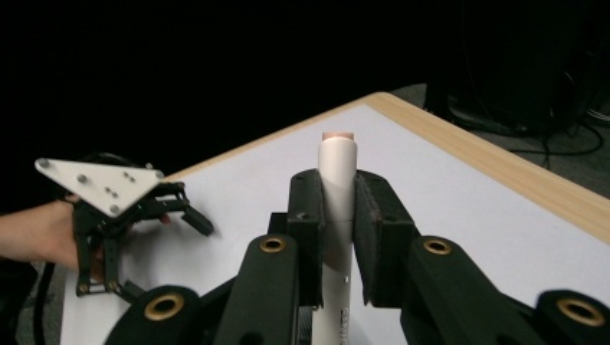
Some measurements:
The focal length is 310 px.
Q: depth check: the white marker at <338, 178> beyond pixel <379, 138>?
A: No.
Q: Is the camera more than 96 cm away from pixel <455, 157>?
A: No.
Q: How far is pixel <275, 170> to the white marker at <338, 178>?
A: roughly 36.4 cm
